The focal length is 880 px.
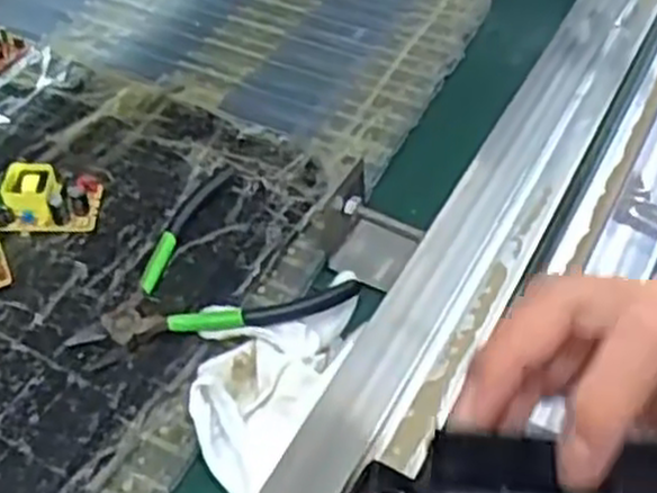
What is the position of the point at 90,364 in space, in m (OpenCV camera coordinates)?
(-0.123, 0.061, 0.454)

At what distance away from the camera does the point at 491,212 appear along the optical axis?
0.47m

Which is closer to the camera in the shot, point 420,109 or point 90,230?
point 90,230

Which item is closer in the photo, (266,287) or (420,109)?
(266,287)

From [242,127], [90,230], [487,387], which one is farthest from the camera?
[242,127]

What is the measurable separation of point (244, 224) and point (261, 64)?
162 millimetres

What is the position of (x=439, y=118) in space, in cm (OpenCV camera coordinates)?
(7.7, -8.9, 60.8)

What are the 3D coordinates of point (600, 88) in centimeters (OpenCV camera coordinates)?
(16.9, -9.8, 54.1)

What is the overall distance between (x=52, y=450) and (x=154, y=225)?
0.15 m

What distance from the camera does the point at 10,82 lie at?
1.982ft

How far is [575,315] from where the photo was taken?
260 millimetres

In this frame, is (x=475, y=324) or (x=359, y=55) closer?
(x=475, y=324)

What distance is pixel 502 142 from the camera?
49.8cm

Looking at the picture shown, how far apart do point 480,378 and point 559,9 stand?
533 millimetres

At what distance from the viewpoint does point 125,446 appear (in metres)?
0.42

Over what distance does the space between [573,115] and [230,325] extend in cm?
24.1

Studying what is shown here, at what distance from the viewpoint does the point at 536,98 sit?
526 millimetres

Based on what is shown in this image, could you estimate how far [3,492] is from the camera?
1.334 feet

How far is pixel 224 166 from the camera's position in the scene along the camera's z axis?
0.55 meters

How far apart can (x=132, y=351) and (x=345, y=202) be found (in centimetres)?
14.8

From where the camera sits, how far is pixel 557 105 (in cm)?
52.7

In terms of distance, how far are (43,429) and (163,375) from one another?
0.206 ft

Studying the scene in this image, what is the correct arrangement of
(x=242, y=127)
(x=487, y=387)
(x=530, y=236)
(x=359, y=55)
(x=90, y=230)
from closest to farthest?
1. (x=487, y=387)
2. (x=530, y=236)
3. (x=90, y=230)
4. (x=242, y=127)
5. (x=359, y=55)
